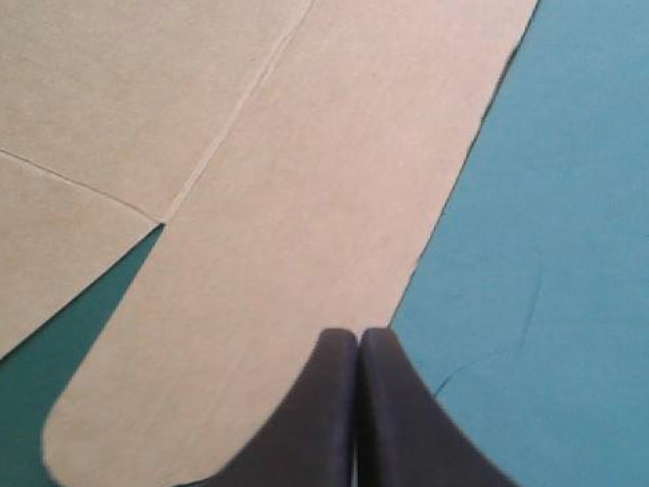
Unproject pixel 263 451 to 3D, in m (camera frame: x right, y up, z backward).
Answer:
(-0.007, -0.025, -0.080)

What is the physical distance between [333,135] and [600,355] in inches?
4.95

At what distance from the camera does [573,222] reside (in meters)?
0.237

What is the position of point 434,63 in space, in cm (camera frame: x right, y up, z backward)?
(4.6, 7.5, -26.9)

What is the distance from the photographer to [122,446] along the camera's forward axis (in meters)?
0.222

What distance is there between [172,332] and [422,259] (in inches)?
3.61

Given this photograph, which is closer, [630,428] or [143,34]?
[630,428]

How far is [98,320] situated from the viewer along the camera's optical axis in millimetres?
239

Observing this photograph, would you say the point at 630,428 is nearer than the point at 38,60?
Yes

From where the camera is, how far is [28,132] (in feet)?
0.898

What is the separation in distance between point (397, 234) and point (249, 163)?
65 millimetres

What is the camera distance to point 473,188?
9.68 inches

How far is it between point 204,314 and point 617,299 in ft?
0.468

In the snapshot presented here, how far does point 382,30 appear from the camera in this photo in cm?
27.9

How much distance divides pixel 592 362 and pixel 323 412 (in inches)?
6.16

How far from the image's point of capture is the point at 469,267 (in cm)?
23.4

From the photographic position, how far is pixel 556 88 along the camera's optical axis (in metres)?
0.260

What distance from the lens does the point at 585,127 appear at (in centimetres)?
25.2

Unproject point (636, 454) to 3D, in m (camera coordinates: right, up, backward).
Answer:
(0.096, -0.065, -0.206)
